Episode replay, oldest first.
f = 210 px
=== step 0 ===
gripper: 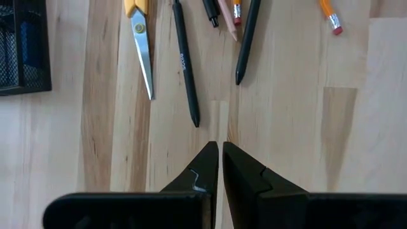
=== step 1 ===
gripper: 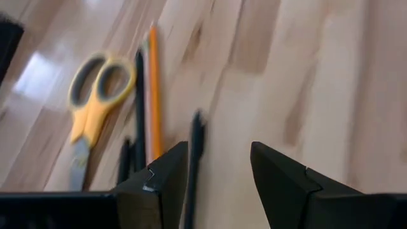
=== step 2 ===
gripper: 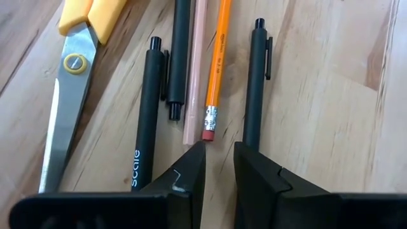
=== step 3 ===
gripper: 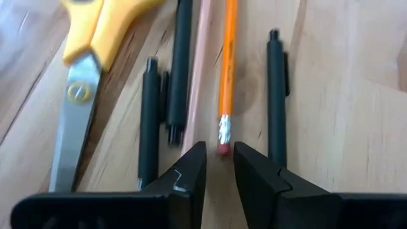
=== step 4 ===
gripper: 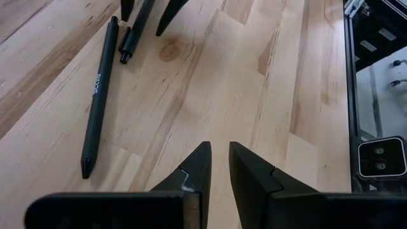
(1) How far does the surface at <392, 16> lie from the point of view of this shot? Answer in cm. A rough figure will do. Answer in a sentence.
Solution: The camera is 48 centimeters from the surface at <392, 16>.
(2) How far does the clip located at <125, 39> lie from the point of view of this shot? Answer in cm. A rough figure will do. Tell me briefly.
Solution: About 19 centimeters.
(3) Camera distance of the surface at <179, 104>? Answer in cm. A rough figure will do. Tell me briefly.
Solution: 19 centimeters, roughly.
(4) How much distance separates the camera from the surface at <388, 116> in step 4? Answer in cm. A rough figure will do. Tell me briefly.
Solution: 201 centimeters or so.
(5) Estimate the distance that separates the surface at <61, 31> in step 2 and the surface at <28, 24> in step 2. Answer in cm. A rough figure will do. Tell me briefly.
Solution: Somewhere around 2 centimeters.
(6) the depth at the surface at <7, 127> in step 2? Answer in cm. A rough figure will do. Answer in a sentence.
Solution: It's 11 centimeters away.
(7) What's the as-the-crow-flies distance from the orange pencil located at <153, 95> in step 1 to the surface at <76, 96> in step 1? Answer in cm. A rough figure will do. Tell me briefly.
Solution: Around 9 centimeters, point to point.
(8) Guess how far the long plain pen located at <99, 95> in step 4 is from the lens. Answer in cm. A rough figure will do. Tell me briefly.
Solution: Around 16 centimeters.
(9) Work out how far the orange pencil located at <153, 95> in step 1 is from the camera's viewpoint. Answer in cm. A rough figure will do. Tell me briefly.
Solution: 21 centimeters.
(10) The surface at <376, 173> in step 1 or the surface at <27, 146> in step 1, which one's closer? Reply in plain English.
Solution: The surface at <376, 173> in step 1, by the look of it.
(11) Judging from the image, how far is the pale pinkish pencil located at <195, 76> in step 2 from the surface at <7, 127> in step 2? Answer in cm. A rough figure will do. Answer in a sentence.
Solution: My estimate is 10 centimeters.
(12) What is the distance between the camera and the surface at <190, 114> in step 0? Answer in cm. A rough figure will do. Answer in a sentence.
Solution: It's roughly 22 centimeters from the lens.
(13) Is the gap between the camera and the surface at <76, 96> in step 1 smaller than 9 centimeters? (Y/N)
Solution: N
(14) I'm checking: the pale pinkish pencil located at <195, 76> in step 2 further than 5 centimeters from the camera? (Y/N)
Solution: Y
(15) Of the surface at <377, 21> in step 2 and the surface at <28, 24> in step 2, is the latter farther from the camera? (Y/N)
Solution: N
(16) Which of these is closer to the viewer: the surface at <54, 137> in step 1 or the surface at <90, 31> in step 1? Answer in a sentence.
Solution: It's the surface at <54, 137> in step 1.
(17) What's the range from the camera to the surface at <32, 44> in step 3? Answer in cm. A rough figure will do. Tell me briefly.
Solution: Roughly 12 centimeters.
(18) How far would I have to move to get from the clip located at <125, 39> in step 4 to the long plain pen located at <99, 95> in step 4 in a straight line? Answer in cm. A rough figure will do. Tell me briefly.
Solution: ~6 centimeters
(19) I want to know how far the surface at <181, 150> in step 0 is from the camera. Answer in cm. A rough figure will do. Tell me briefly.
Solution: Depth: 23 centimeters.
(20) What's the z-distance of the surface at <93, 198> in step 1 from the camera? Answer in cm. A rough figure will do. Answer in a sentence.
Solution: I'd say 3 centimeters.
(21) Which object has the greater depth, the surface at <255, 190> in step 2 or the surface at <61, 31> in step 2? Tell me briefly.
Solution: Probably the surface at <61, 31> in step 2.
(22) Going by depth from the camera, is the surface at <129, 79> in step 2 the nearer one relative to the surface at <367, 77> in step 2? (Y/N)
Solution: Y
